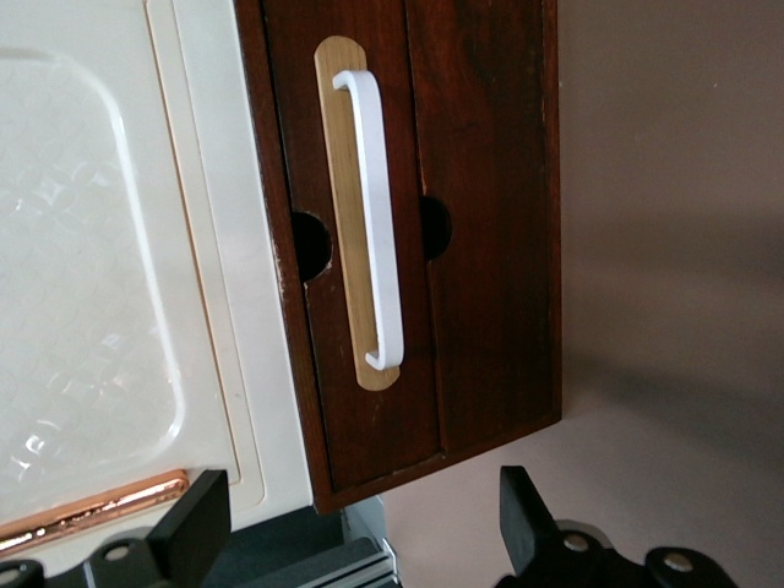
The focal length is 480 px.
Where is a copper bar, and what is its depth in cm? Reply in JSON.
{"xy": [99, 512], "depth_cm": 25.0}
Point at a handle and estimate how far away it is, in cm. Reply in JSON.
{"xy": [376, 219], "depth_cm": 25.0}
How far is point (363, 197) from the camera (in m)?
0.248
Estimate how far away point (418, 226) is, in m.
0.292
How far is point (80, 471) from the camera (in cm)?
24.9
